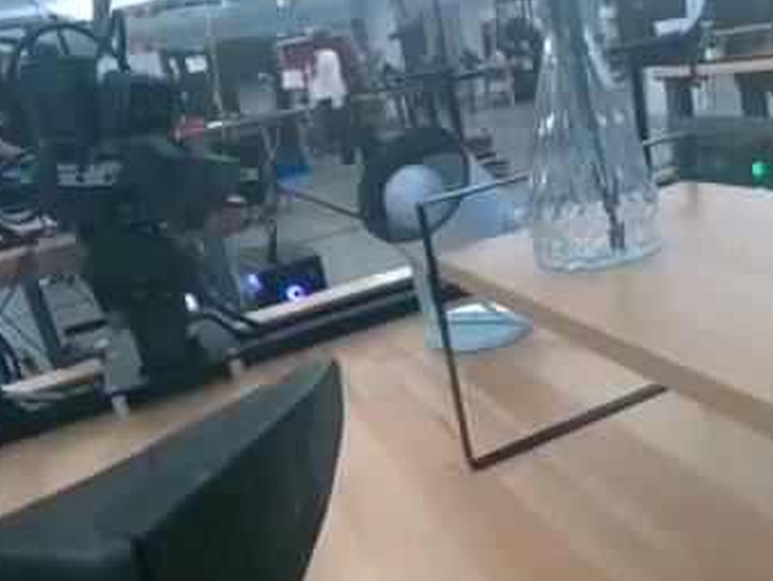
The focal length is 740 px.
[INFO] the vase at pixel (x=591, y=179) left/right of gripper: Right
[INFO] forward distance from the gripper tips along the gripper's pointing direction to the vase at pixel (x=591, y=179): 26 cm
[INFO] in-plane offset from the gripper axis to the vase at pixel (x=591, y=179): 4 cm right and 3 cm down
